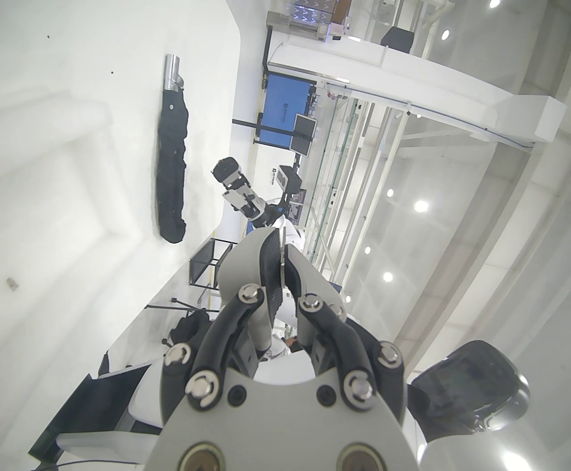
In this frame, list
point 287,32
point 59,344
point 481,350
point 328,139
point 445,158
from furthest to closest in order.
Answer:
point 328,139
point 445,158
point 287,32
point 481,350
point 59,344

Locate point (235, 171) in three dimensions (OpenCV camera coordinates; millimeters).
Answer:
(-89, -143, 423)

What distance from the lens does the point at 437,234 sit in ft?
12.575

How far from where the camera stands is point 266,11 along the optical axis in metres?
3.218

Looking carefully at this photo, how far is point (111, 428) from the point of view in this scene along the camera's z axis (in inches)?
20.37

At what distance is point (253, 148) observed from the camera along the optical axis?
14.349 ft

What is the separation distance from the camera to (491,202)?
11.388ft

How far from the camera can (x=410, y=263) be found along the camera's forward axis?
4.262m

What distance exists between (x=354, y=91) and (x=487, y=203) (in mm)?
2994

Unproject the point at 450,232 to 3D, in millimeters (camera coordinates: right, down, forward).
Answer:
(2992, -198, 3632)

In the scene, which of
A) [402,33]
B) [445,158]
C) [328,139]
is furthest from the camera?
[328,139]

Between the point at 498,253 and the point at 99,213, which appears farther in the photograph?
the point at 498,253

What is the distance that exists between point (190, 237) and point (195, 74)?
36.3 centimetres

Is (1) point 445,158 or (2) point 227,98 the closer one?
(2) point 227,98

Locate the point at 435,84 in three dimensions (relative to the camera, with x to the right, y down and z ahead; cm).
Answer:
(228.3, -234.4, 293.3)

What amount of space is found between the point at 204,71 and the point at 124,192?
13.61 inches

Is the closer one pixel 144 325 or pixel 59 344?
pixel 59 344

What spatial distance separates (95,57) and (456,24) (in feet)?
18.324

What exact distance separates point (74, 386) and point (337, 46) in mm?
4478

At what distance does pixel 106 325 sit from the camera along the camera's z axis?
0.295m

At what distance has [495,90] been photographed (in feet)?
9.070

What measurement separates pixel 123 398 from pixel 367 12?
215.65 inches

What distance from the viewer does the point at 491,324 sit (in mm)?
3651
